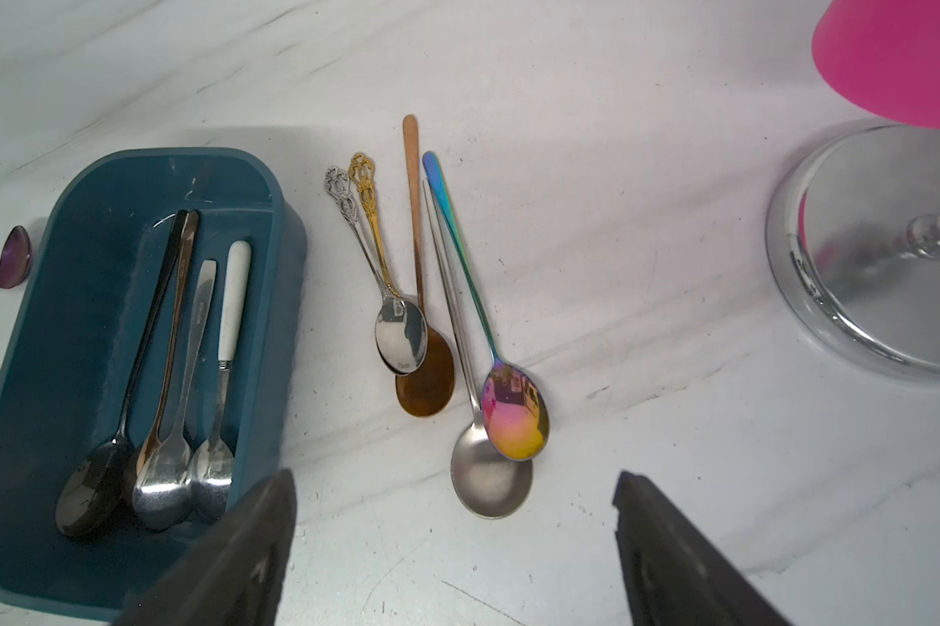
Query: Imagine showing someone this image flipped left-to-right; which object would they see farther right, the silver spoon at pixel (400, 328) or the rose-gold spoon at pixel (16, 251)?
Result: The rose-gold spoon
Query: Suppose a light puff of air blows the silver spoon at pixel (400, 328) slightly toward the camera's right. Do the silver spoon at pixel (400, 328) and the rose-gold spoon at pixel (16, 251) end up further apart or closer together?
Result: Further apart
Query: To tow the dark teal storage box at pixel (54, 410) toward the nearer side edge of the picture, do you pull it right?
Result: No
